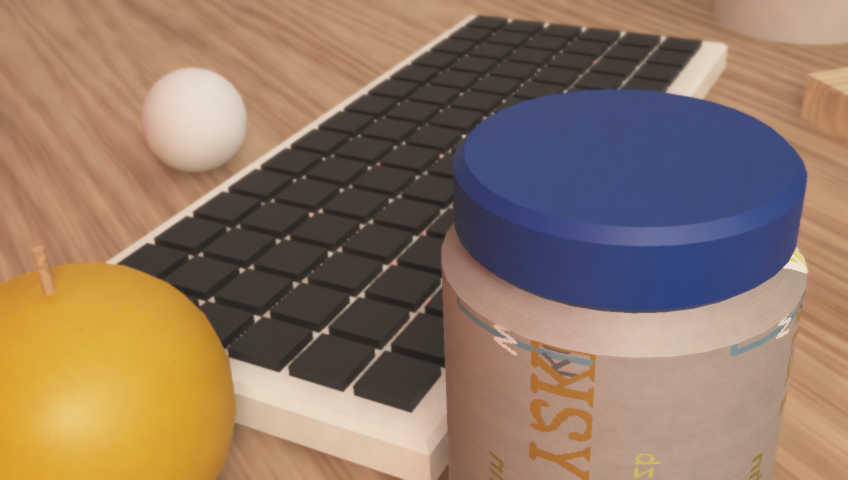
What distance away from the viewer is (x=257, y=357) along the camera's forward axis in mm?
255

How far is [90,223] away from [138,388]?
0.593 ft

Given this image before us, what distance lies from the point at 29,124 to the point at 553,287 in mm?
352

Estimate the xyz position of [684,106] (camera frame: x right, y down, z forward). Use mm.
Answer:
(48, -24, 183)

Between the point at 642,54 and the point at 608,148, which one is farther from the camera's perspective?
the point at 642,54

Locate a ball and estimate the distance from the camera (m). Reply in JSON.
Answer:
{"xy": [193, 120], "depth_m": 0.366}

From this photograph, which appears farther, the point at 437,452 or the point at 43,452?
the point at 437,452

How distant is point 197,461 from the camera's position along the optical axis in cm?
20.4

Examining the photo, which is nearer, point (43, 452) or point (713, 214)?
point (713, 214)

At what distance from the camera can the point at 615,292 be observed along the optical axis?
0.15 metres

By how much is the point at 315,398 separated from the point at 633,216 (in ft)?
0.39

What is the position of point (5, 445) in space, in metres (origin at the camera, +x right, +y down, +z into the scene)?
(-0.078, 0.038, 0.185)

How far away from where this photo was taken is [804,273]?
0.17 m

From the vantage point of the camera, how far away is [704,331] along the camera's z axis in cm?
15.2

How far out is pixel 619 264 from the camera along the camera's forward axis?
146 millimetres

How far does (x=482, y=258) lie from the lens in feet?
0.53

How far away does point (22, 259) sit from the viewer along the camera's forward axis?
337 mm
